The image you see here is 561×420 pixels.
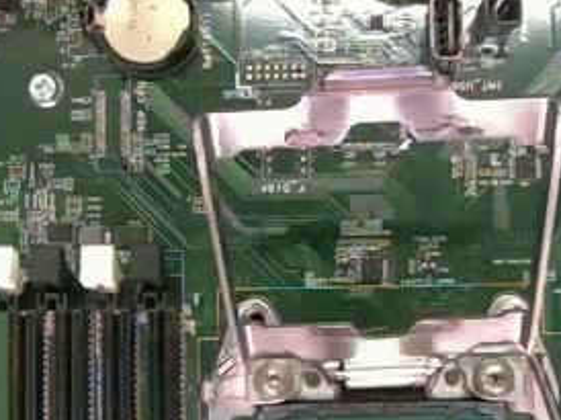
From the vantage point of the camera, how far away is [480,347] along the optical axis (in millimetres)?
169

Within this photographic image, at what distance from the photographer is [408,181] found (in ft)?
0.584

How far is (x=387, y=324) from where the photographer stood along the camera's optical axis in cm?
17.6

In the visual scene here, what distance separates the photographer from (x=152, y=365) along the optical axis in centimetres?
17.8

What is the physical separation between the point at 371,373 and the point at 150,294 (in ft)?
0.165

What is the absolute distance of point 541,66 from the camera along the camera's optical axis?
177 millimetres

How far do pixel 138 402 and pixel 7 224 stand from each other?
0.162 feet

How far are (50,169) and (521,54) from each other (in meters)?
0.108

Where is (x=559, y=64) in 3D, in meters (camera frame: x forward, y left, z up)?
(0.177, -0.062, 0.032)

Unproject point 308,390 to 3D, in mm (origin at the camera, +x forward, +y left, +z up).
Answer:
(172, -6, -38)

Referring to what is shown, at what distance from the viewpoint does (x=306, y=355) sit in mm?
174

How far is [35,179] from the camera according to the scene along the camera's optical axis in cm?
18.6

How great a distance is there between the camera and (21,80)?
188mm

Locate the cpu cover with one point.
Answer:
(381, 101)

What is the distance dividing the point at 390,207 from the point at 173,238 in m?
0.048
